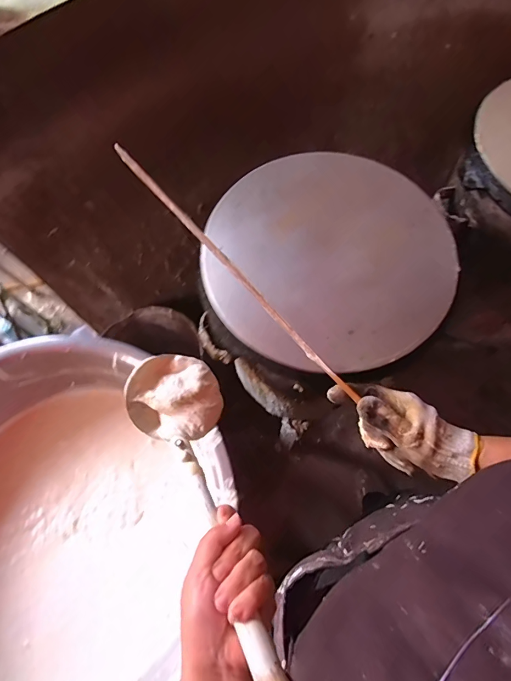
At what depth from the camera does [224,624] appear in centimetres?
31.7

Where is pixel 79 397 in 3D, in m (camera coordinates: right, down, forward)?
(-0.319, 0.100, 0.752)

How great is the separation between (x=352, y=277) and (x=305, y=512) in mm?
837

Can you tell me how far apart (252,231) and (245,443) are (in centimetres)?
82.1

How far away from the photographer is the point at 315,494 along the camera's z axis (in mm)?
1219

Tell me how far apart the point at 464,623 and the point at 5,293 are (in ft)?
4.62

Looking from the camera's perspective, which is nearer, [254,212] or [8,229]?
[254,212]

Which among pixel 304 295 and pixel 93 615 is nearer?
pixel 304 295

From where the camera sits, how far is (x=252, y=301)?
569 millimetres

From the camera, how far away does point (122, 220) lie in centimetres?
92.4

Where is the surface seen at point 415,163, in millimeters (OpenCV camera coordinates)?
(525, -580, 1254)

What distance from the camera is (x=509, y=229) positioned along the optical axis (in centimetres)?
68.8

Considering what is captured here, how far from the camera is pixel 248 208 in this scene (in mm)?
640

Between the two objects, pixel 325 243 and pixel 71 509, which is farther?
pixel 71 509

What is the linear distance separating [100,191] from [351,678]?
2.973ft

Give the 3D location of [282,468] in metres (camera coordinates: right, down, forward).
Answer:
(0.087, 0.393, 1.260)

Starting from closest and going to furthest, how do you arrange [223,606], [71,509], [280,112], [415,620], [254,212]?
[415,620] → [223,606] → [254,212] → [71,509] → [280,112]

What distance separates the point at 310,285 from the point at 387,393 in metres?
0.21

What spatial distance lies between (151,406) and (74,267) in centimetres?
59.2

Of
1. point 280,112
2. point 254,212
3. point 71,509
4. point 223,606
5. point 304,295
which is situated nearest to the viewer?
point 223,606

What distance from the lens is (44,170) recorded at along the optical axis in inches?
29.65

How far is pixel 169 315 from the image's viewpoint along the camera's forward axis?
3.852 ft

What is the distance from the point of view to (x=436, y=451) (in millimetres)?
396
